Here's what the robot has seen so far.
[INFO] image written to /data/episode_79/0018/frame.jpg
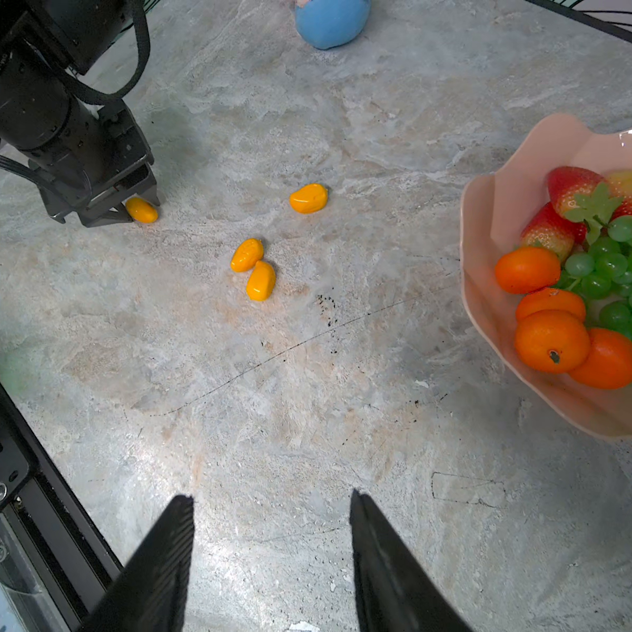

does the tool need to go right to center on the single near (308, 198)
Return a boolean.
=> true
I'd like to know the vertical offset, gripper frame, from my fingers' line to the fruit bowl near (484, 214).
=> up by 2.1 centimetres
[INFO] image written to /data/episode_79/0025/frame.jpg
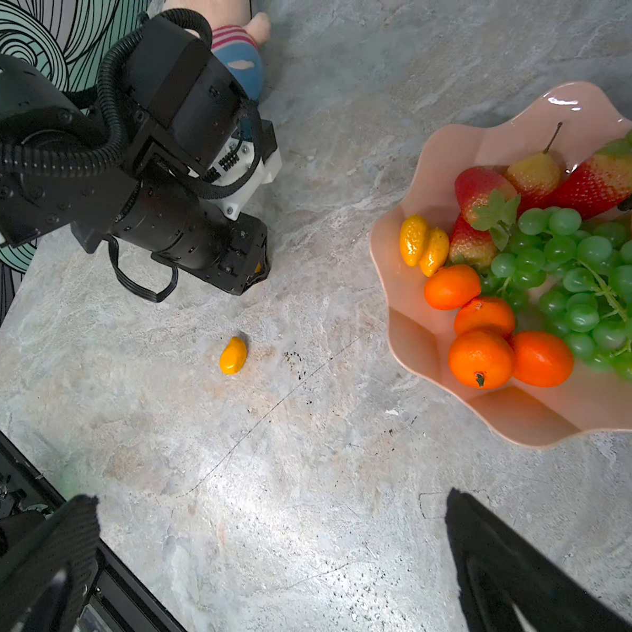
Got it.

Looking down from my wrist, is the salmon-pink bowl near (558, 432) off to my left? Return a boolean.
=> false
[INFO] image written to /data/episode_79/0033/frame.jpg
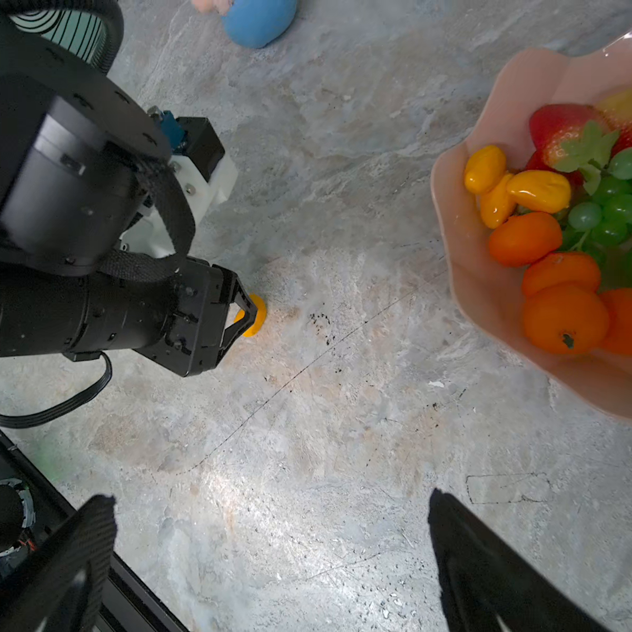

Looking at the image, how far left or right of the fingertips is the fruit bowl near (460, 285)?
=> right by 13.4 centimetres
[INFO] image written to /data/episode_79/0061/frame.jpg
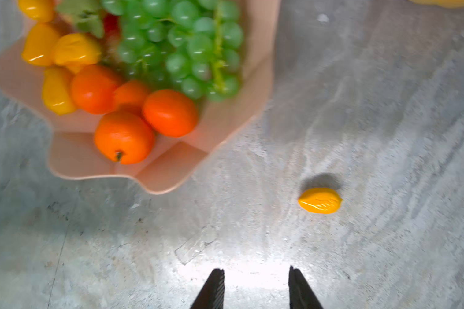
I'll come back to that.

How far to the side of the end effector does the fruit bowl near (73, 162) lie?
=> left by 15.3 centimetres
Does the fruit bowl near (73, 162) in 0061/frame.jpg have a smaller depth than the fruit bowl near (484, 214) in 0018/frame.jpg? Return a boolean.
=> true
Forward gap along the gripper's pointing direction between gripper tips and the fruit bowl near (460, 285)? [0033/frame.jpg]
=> 16.3 centimetres
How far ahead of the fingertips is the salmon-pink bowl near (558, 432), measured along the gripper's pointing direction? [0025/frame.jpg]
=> 11.6 centimetres
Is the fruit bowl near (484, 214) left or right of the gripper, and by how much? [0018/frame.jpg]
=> right by 18.6 centimetres
